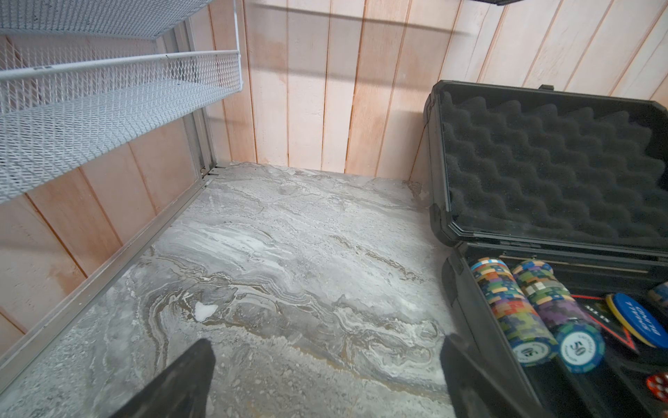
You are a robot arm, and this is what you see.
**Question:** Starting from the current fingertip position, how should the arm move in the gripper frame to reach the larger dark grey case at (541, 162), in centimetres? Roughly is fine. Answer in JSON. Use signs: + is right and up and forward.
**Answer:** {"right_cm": 28, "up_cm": 1, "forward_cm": 24}

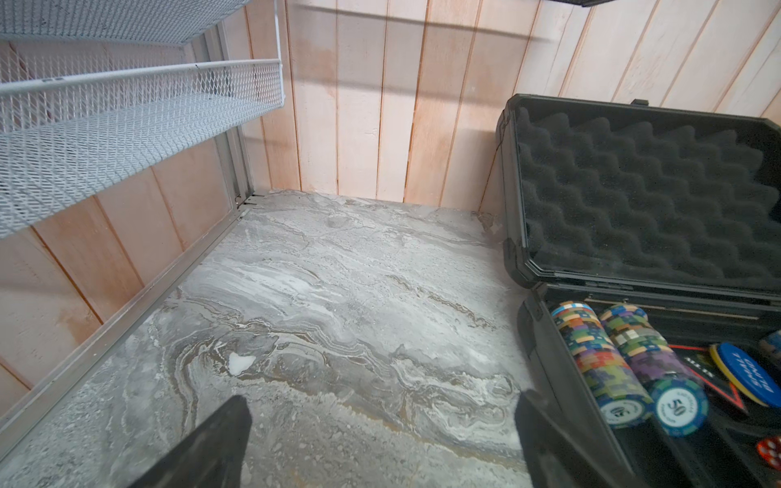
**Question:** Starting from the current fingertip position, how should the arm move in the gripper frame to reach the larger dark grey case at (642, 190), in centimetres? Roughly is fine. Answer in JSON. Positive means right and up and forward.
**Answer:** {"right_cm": 29, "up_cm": 1, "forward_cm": 24}

